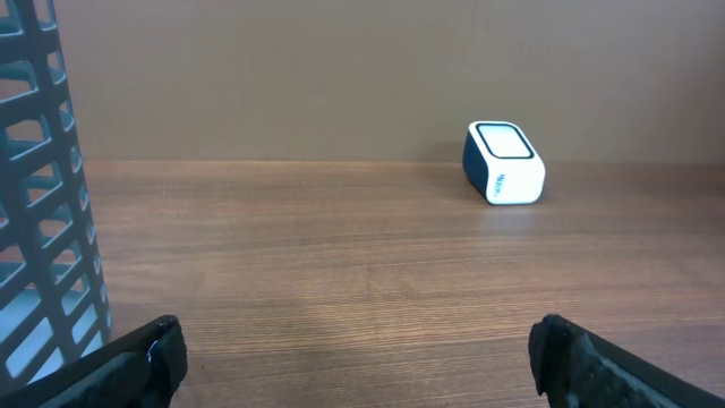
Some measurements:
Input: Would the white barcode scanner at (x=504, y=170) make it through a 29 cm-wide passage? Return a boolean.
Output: True
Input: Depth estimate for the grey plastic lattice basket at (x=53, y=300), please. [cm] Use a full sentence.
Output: The grey plastic lattice basket at (x=53, y=300) appears at a camera distance of 18.2 cm.
